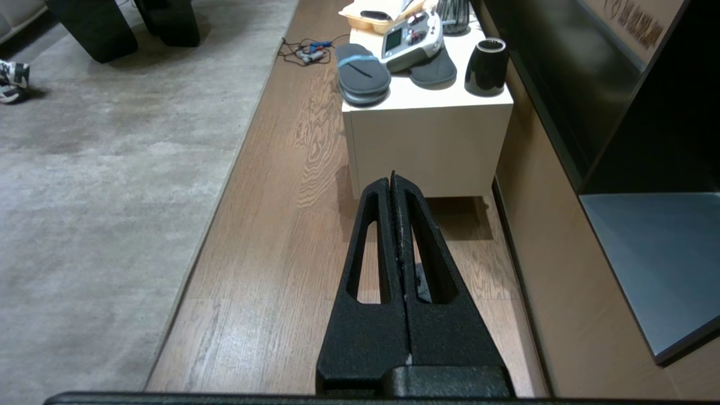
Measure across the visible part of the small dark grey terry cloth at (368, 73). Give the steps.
True size: about 12.1 cm
Endpoints: (338, 76), (389, 72)
Size in pixels = sqrt((389 - 338)^2 + (76 - 72)^2) = 51 px
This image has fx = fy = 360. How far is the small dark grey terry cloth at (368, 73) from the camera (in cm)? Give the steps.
Depth = focal length * true size / size in pixels = 360 * 12.1 / 51 = 85.4 cm
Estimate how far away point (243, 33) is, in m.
2.103
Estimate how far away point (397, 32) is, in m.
0.929
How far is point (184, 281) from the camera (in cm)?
100.9
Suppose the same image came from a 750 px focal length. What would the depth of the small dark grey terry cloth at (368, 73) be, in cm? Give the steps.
Depth = focal length * true size / size in pixels = 750 * 12.1 / 51 = 177.9 cm
